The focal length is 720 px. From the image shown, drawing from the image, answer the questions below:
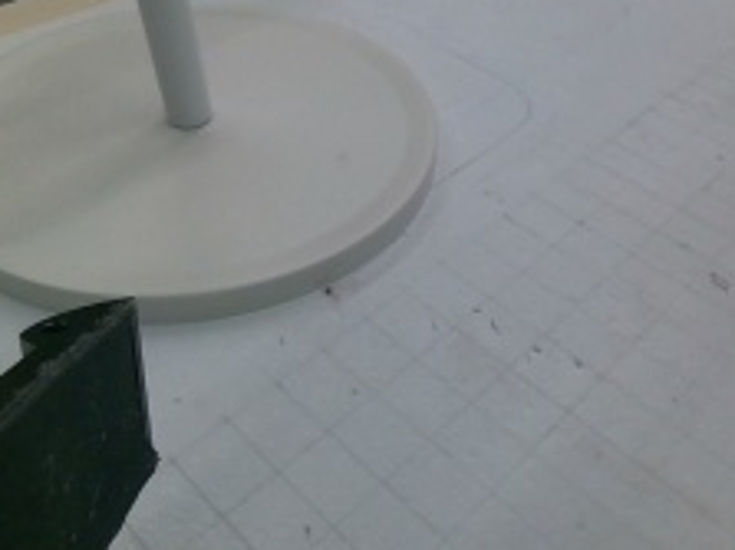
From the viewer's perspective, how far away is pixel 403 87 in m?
0.332

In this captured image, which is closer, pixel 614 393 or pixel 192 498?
pixel 192 498

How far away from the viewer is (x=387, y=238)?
27.0 cm

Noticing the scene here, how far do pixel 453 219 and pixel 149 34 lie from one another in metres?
0.136

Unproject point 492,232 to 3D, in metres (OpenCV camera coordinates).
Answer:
(0.049, -0.017, 0.281)

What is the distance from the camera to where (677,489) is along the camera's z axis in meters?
0.205

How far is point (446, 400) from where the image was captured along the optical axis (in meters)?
0.225

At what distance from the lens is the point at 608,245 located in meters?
0.278

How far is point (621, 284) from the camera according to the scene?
0.263m

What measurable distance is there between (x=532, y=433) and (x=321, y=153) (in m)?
0.143

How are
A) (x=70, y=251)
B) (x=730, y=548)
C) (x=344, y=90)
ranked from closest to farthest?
(x=730, y=548), (x=70, y=251), (x=344, y=90)

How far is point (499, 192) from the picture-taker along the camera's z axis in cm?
29.8

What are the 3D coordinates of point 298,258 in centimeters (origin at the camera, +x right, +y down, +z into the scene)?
(-2.4, -0.6, 25.1)

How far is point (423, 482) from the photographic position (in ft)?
0.672

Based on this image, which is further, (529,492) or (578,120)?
(578,120)

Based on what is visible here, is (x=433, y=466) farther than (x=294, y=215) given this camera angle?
No

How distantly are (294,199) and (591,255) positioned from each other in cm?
11.6

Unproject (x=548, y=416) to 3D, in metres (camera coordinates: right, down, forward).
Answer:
(0.057, 0.044, 0.221)

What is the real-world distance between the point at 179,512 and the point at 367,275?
10.6cm

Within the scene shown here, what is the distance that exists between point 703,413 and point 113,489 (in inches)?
7.74

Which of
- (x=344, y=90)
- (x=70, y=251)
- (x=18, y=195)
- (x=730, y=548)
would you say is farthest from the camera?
(x=344, y=90)

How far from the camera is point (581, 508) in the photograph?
20.0 centimetres
